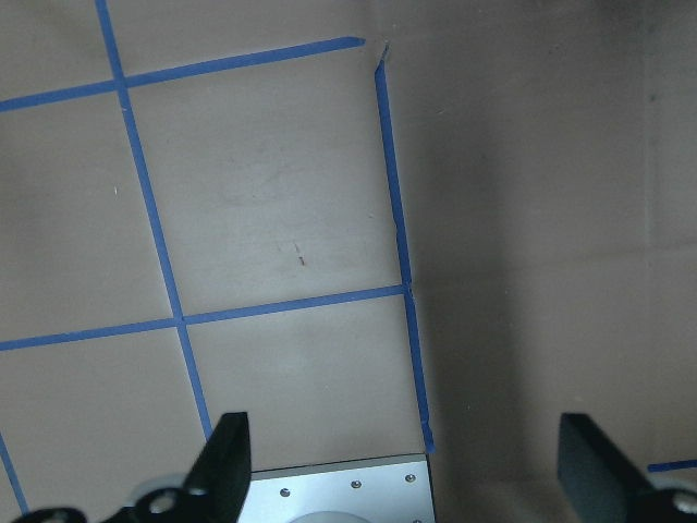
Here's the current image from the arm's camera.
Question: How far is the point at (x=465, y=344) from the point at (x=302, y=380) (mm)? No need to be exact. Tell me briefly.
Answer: I'd say 173 mm.

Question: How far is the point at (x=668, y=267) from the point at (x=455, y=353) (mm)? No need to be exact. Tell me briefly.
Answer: I'd say 224 mm.

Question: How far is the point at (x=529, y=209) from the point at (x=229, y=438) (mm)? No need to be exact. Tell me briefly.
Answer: I'd say 416 mm.

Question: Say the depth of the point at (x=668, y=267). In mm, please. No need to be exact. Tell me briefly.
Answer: 494 mm from the camera.

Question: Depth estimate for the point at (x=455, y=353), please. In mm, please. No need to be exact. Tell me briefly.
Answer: The camera is 517 mm from the point at (x=455, y=353).

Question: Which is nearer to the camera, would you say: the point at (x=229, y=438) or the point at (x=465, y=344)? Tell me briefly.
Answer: Closer: the point at (x=229, y=438)

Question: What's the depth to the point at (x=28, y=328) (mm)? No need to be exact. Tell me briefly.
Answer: Maybe 519 mm.

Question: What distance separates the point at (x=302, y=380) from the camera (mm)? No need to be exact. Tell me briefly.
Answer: Maybe 527 mm.

